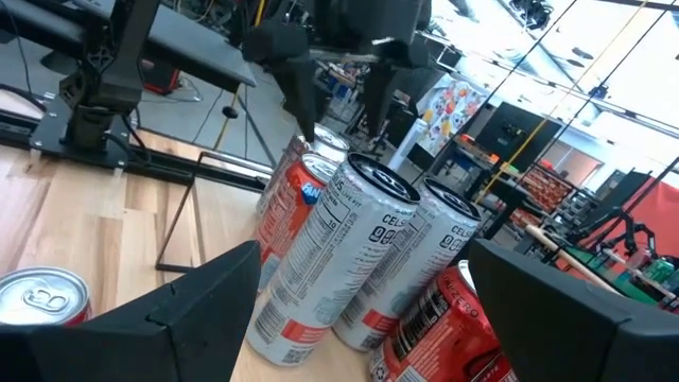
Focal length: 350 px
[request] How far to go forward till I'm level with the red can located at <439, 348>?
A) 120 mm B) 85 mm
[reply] B
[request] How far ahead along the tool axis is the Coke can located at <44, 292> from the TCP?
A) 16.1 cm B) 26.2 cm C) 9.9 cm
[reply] C
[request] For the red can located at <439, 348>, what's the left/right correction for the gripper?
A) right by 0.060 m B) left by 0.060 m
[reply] A
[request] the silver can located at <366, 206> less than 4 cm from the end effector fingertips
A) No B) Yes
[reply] A
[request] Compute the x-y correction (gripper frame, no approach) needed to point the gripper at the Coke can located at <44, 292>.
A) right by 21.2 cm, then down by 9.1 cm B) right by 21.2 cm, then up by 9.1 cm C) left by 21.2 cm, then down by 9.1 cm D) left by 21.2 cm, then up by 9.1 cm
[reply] C
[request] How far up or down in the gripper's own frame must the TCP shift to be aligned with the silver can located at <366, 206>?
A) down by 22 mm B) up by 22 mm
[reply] A
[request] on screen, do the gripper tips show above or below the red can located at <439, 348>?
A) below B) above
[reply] B
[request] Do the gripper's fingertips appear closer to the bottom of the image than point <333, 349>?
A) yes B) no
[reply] B
